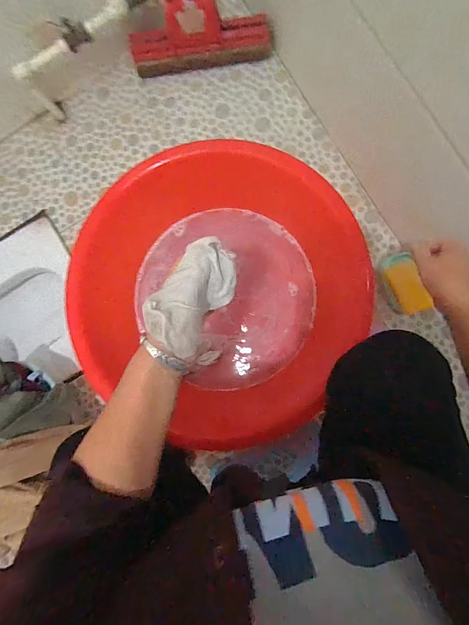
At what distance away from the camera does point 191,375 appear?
2.255 feet

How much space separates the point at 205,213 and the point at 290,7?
0.453 m

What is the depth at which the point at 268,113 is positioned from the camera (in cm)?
71.8

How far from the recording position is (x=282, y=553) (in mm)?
199

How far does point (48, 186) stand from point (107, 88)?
0.288m

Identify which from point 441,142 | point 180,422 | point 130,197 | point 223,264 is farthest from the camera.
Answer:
point 180,422

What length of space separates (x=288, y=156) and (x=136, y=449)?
512 millimetres

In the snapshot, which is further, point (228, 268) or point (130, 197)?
point (130, 197)

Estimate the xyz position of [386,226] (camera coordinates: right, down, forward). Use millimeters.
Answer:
(337, -190, 671)

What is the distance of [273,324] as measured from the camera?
694mm

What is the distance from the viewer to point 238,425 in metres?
0.681

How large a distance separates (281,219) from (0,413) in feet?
2.181

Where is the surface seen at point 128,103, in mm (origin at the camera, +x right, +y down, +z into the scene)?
(-261, -515, 748)

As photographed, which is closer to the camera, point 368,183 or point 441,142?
point 441,142

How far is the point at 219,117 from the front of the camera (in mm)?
737

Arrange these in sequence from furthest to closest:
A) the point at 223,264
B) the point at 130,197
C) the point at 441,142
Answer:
1. the point at 130,197
2. the point at 441,142
3. the point at 223,264

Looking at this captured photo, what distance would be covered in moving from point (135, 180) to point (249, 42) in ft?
1.425

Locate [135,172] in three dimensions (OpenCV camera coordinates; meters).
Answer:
(-0.184, -0.262, 0.570)

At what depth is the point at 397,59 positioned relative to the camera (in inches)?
17.17

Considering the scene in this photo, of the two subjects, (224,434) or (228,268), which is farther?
(224,434)

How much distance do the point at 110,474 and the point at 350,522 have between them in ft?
0.631

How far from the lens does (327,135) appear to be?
70.7 cm

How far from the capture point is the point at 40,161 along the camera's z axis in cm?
77.7
